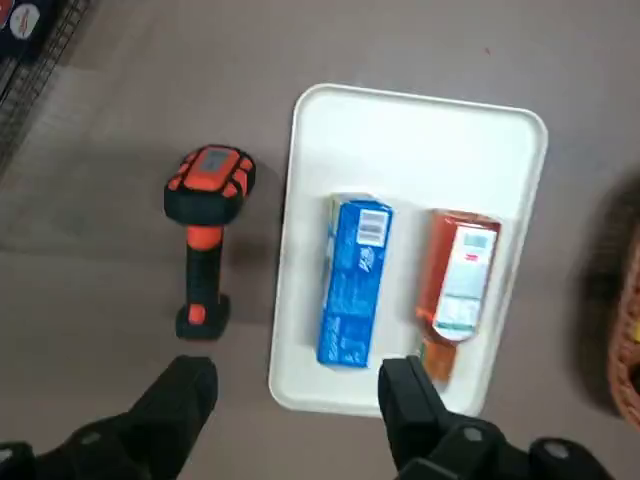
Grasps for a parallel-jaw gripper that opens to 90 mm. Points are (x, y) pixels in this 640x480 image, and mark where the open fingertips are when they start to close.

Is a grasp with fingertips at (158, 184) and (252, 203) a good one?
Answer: Yes

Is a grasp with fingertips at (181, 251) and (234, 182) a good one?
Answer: No

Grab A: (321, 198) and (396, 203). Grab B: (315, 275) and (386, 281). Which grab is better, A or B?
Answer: B

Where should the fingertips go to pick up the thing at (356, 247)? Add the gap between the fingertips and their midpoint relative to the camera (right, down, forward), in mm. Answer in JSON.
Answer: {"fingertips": [[316, 275], [385, 283]], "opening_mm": 74, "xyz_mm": [30, 39, 418]}

